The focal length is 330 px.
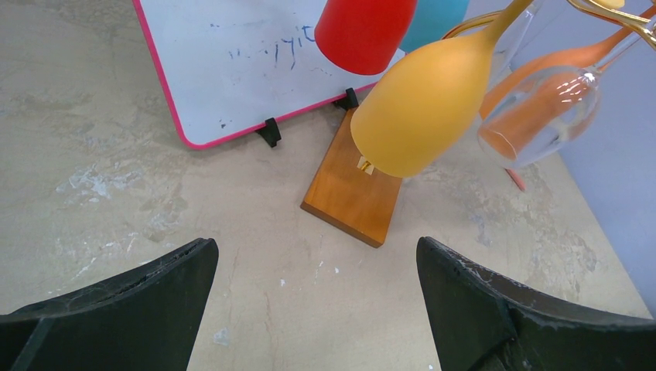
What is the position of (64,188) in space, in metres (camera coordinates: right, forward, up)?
(-0.278, 0.341, 0.000)

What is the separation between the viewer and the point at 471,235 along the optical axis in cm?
53.5

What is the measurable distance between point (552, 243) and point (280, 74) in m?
0.56

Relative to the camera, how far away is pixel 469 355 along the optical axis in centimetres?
9.3

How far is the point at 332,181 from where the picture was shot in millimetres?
453

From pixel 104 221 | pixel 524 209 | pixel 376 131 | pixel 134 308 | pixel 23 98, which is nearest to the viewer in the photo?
pixel 134 308

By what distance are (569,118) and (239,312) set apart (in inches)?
14.69

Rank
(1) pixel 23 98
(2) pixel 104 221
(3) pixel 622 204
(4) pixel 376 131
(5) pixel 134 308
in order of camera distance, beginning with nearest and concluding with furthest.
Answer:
(5) pixel 134 308
(4) pixel 376 131
(2) pixel 104 221
(1) pixel 23 98
(3) pixel 622 204

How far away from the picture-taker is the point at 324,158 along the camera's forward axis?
1.560 ft

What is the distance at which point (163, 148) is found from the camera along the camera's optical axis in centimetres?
40.2

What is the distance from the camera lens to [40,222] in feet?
1.05

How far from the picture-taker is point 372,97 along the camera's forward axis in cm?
25.8

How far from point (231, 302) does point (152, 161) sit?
18.9 centimetres

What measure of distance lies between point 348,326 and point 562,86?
33.0cm

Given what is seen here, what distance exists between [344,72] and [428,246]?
0.43 m

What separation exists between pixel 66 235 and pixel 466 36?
0.39 metres

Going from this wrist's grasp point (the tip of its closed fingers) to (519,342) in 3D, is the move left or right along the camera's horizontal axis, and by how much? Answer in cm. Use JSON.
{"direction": "right", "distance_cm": 4.7}

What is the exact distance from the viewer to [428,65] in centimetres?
21.8

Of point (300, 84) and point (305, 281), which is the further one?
point (300, 84)

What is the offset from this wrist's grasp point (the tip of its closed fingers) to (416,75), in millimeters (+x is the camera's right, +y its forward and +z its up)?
(64, 75, 101)

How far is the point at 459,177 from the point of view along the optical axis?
589 millimetres

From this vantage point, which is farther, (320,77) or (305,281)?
(320,77)

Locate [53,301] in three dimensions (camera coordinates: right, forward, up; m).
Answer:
(-0.068, 0.080, -0.027)

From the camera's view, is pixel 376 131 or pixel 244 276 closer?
pixel 376 131

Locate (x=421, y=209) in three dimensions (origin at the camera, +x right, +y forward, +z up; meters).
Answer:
(0.139, 0.519, -0.033)

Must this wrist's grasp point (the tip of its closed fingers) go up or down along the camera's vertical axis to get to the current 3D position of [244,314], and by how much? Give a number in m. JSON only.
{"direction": "down", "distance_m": 0.109}

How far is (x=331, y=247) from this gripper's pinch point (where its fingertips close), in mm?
285
